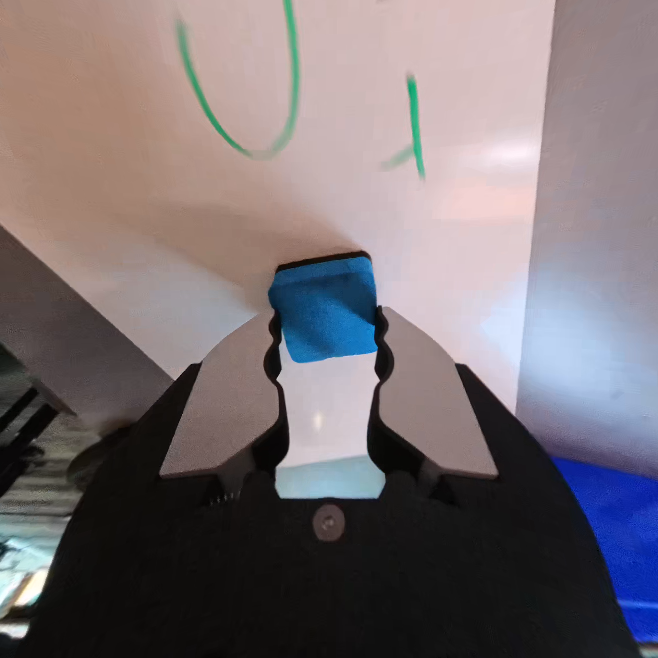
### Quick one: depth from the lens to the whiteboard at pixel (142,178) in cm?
11.6 centimeters.

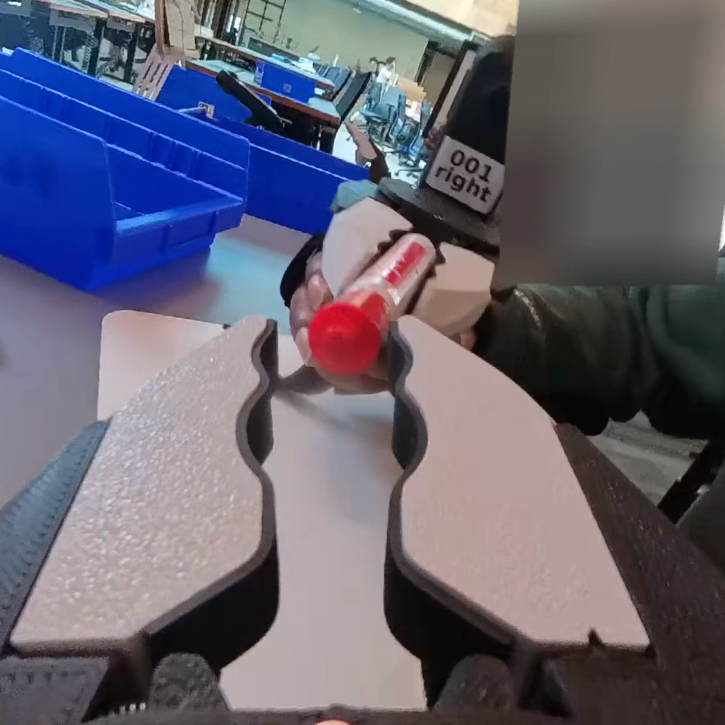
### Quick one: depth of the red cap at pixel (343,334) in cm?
14.7 centimeters.

